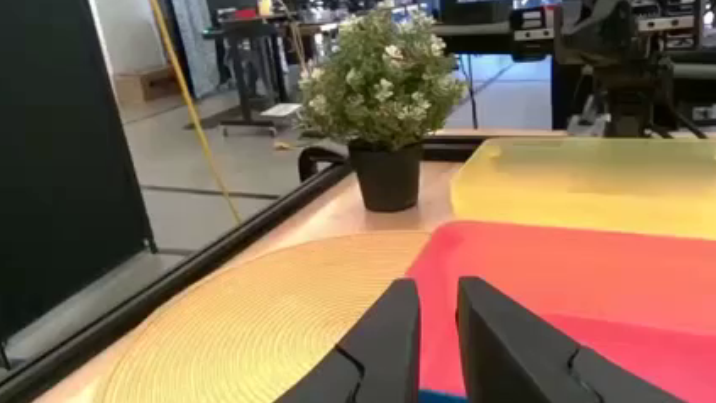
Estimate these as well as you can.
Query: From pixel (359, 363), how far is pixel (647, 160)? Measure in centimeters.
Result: 59.3 cm
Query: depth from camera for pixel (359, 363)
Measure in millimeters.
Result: 70 mm
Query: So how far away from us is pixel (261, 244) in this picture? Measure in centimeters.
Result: 59.6 cm
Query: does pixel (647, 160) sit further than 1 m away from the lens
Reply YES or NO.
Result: NO
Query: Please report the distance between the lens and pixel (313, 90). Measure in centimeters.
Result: 59.3 cm
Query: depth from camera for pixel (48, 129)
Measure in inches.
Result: 86.2 in
